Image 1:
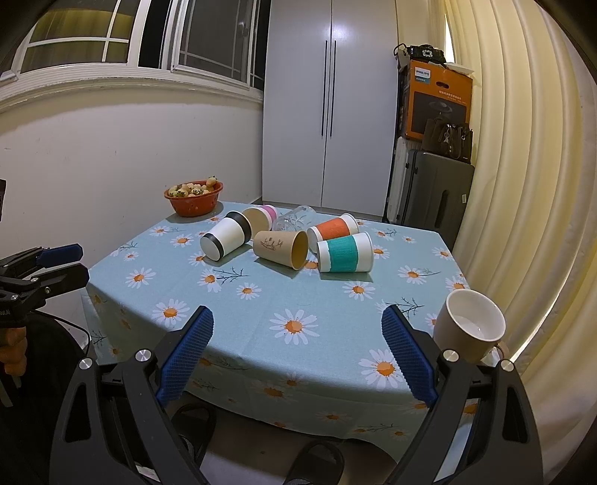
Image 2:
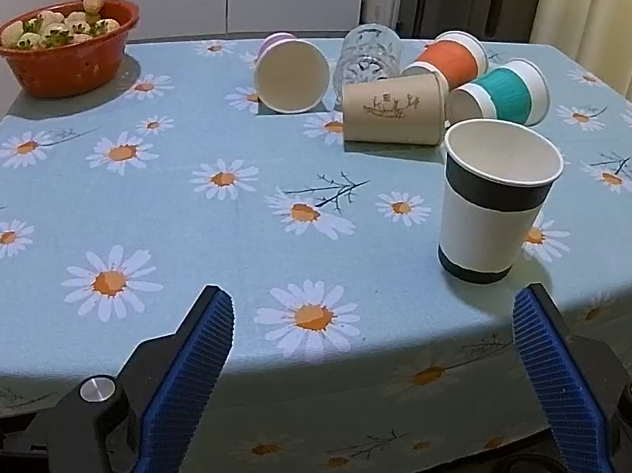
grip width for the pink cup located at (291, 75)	76 millimeters
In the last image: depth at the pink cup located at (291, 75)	471 millimeters
